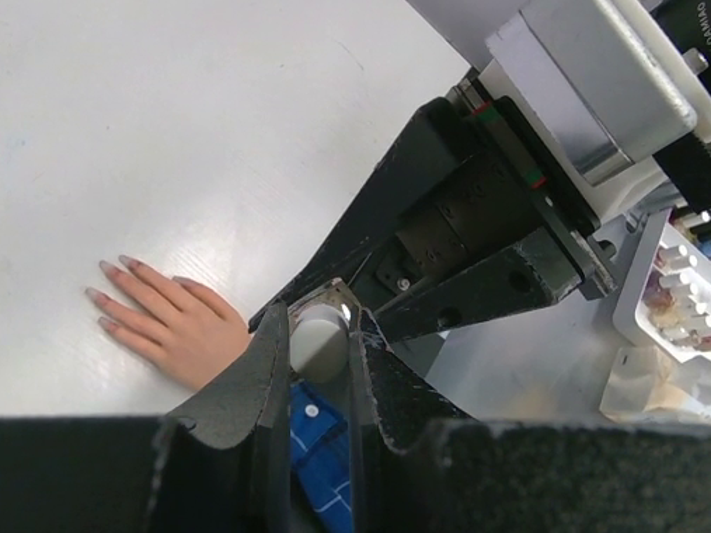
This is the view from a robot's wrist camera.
Q: What's the depth to the surface at (x=638, y=314)?
A: 76.1 cm
Q: Is it the nails at (x=96, y=293) or the surface at (x=512, y=355) that's closer to the camera?
A: The nails at (x=96, y=293)
Q: The surface at (x=387, y=97) — depth?
A: 69.1 cm
Q: Tell me whether the surface at (x=366, y=331) is closer to the camera than the surface at (x=178, y=98).
A: Yes
Q: depth from camera for the surface at (x=118, y=79)
A: 54.5 cm
Q: the camera and the surface at (x=687, y=27) less than 38 cm apart?
A: Yes
